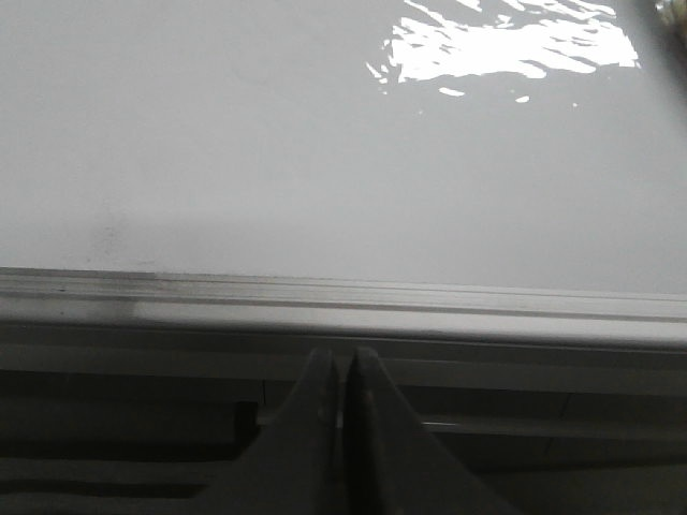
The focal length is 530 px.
Operator: Checking: how far is the point at (228, 176) from my camera right now in mm? Digits only.
Robot: 202
Operator: Looking at this photo, what's the depth of the point at (360, 256) in mm? Digits only.
Robot: 197
Operator: Estimate how far the point at (228, 176) lies from the point at (52, 241) in the physical scene. I need it in mm. Digits only.
Robot: 69
Operator: In the actual world, the point at (360, 256) is how far from the point at (316, 261) in mm? Digits only.
Robot: 16
Operator: What's the as-the-crow-flies distance from the point at (15, 179) to the point at (395, 103) in mm? Digits only.
Robot: 148
Operator: For this image, determine the depth of the point at (52, 241). I need it in mm. Digits only.
Robot: 198
Operator: So how far away from us is the point at (15, 179) in this picture in mm? Digits only.
Robot: 202
